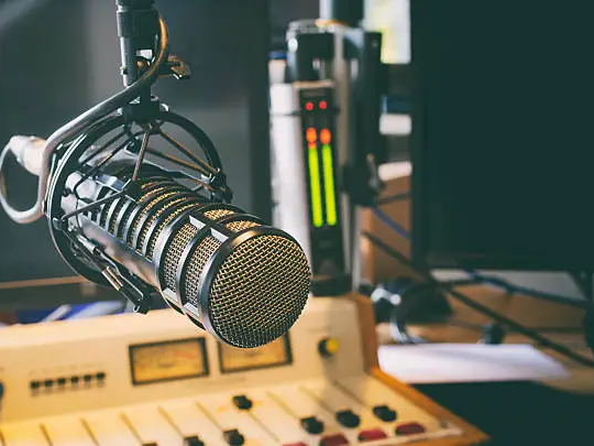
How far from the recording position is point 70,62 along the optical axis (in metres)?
1.25

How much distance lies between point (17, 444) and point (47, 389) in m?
0.09

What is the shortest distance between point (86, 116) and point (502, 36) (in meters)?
0.92

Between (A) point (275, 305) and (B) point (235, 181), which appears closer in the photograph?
(A) point (275, 305)

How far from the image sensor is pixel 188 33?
1.32 meters

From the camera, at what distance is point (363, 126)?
4.70ft

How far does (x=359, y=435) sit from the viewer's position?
1067mm

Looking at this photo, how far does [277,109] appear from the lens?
1353 millimetres

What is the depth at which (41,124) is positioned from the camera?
1.24 m

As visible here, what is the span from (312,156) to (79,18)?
40 cm

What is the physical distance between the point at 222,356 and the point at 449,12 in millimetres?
625

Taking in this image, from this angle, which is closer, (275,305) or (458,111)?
(275,305)

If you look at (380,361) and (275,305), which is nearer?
(275,305)

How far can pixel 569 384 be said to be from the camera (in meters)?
1.39

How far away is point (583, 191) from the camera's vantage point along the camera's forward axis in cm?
132

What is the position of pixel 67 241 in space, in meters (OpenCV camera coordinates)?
(-0.17, 0.01, 0.65)

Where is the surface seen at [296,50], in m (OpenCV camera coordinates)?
(0.00, -0.27, 1.36)

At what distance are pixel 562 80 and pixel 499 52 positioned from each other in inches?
4.1

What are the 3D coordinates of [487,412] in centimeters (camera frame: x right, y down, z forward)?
(28, 28, 126)

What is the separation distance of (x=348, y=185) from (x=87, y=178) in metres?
0.83

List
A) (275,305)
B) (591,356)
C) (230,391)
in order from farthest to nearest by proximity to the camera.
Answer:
1. (591,356)
2. (230,391)
3. (275,305)

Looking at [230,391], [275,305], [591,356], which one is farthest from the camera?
[591,356]

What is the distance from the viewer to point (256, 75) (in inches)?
52.9
